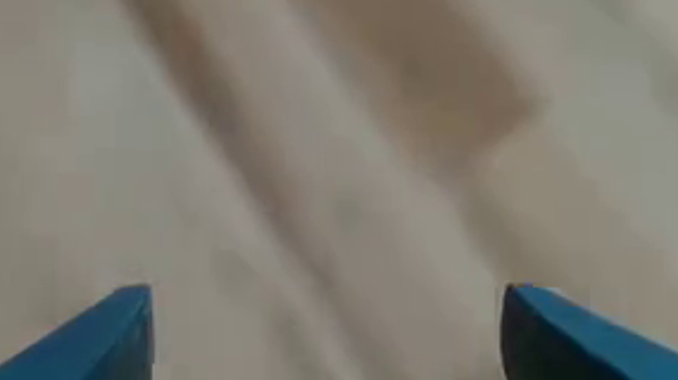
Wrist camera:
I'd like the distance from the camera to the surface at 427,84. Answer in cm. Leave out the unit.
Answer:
23.4
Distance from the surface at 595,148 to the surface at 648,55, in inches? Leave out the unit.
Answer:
1.4
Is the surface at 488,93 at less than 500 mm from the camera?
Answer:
yes
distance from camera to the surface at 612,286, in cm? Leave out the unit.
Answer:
21.9
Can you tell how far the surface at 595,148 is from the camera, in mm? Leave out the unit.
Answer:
230
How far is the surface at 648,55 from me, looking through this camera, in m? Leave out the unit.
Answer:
0.239
